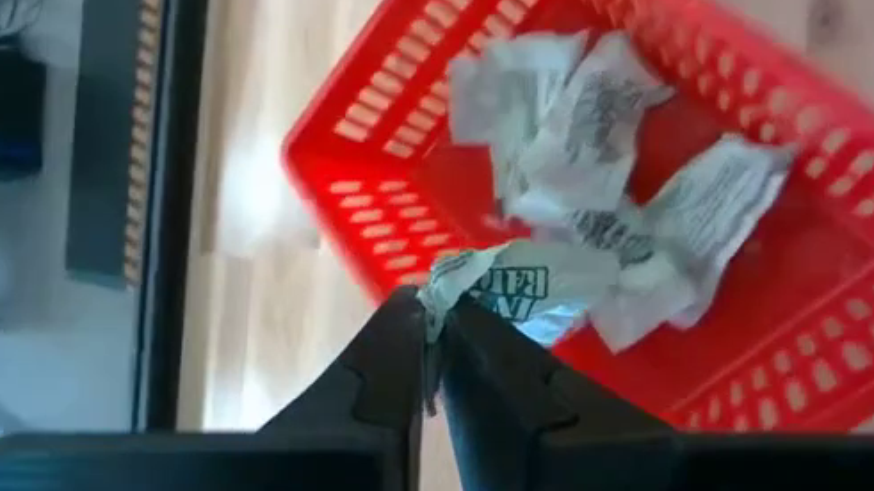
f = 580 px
After a vertical flip (top swapped with bottom), which half of the image would the part of the red basket at (814, 346) be in, left or right?
right
Would you need to add to the small packet at (577, 160)'s x-coordinate to reach the centre's x?
no
